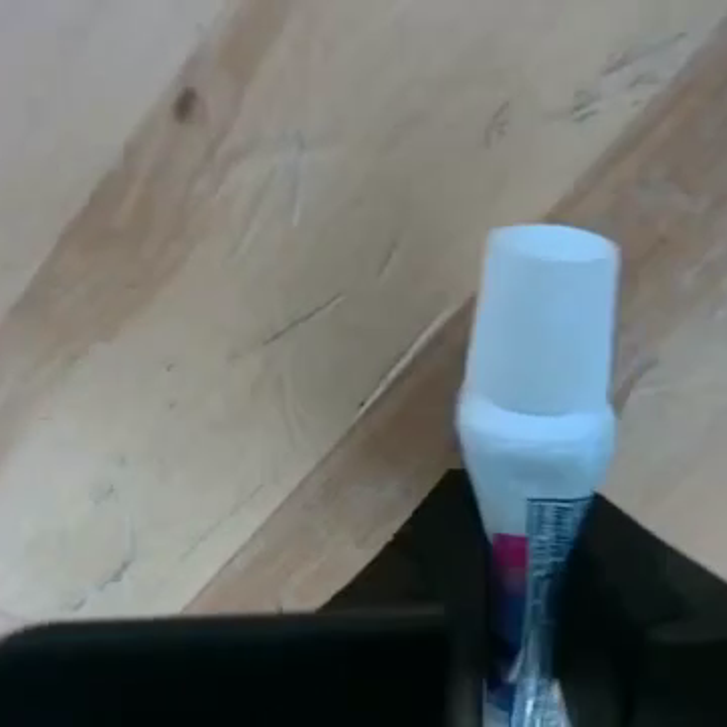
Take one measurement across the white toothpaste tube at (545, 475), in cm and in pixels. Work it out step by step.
Real size ≈ 1.7 cm
Edge pixels: (469, 474), (603, 477)
Size in pixels = √((603 - 469)² + (477 - 474)²) = 134 px
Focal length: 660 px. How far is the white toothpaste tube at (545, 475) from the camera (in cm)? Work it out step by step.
Distance = focal length · real size / size in pixels = 660 · 1.7 / 134 = 8.4 cm
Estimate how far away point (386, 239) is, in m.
0.09
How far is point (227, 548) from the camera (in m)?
0.10
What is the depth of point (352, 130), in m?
0.08
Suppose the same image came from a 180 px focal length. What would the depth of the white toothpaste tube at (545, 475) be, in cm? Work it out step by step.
Distance = focal length · real size / size in pixels = 180 · 1.7 / 134 = 2.3 cm
